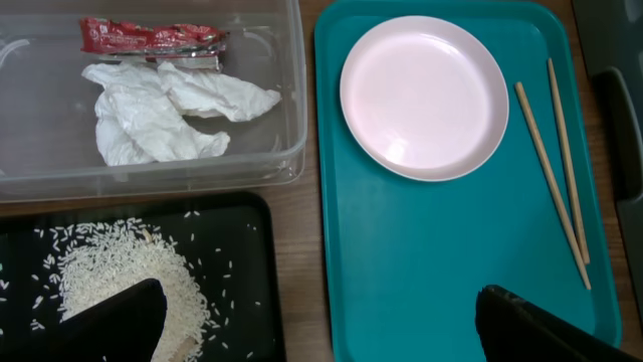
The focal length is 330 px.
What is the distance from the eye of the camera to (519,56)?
1.291 feet

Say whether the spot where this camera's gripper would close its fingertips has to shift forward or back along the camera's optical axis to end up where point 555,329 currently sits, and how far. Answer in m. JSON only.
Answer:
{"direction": "back", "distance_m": 0.028}

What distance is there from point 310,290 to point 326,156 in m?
0.14

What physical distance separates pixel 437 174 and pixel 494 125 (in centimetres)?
8.9

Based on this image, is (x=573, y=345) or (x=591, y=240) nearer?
(x=573, y=345)

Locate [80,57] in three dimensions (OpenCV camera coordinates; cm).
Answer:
(-24.9, -12.8, 33.4)

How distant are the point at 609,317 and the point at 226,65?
48.3cm

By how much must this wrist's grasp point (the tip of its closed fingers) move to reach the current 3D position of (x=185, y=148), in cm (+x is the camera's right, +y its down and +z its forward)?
(-11.8, -6.3, 18.8)

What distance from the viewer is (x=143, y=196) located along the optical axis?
317 millimetres

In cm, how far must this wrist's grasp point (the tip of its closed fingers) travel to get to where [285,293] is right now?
24.1

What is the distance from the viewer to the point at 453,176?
341mm

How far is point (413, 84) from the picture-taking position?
0.37 metres

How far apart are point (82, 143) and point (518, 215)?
1.516ft

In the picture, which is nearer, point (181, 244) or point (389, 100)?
point (181, 244)

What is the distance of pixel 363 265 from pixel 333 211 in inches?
2.48

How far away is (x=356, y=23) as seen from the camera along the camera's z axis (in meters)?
0.38

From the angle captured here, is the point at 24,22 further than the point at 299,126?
Yes

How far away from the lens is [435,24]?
36.7 cm

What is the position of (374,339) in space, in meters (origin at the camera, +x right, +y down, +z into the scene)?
(0.051, 0.155, 0.320)

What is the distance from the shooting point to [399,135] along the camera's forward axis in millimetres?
357

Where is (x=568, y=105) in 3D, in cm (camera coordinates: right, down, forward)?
(28.9, -9.0, 38.0)

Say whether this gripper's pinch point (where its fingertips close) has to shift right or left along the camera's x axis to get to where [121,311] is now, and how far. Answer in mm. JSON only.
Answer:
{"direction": "left", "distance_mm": 46}

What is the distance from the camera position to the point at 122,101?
0.28m

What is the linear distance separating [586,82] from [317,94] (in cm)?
33.6

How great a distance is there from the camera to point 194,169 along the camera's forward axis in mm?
270

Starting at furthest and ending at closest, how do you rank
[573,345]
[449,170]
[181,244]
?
[449,170] → [181,244] → [573,345]

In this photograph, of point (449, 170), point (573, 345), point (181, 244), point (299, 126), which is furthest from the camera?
point (449, 170)
